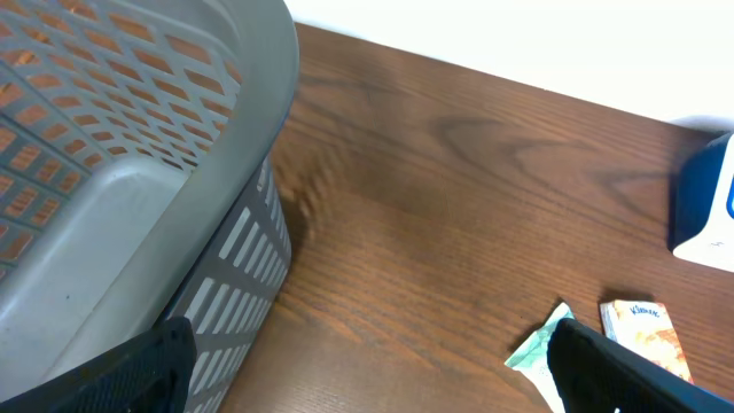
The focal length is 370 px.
For a straight-on approach to the packet at (529, 359), what lateral and vertical repositioning does the gripper need first?
0.154 m right, 0.214 m down
how far ahead of the gripper tips is the packet at (529, 359) along its axis
0.183 m
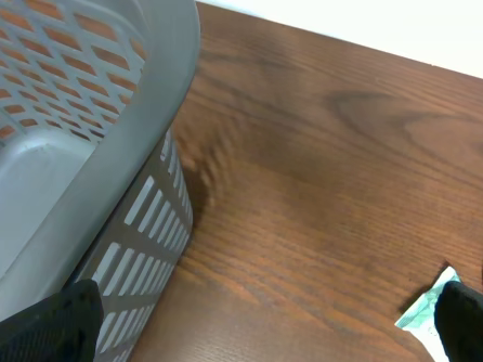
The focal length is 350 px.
For a straight-on approach to the packet at (417, 321), what lateral and vertical repositioning does the gripper need first?
0.147 m right, 0.204 m down
how far ahead of the gripper tips is the packet at (417, 321) along its axis
0.173 m
